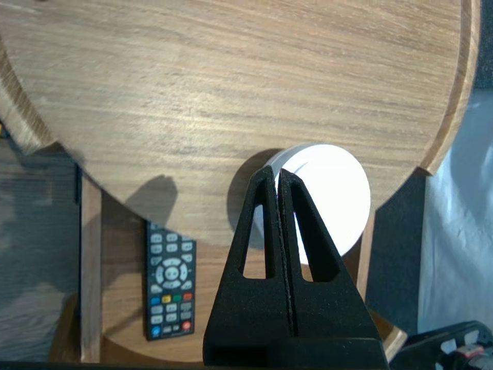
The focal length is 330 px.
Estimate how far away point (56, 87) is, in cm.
20.2
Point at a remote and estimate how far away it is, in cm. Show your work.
Pixel: (171, 248)
Edges: (146, 280), (194, 281)
Apparent size = √((194 - 146)² + (281 - 280)²) = 48 px
Physical size ≈ 4.7 cm
Distance from the camera = focal length × physical size / apparent size = 330 × 4.7 / 48 = 32.3 cm
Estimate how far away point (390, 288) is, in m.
0.658
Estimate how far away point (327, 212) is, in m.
0.204
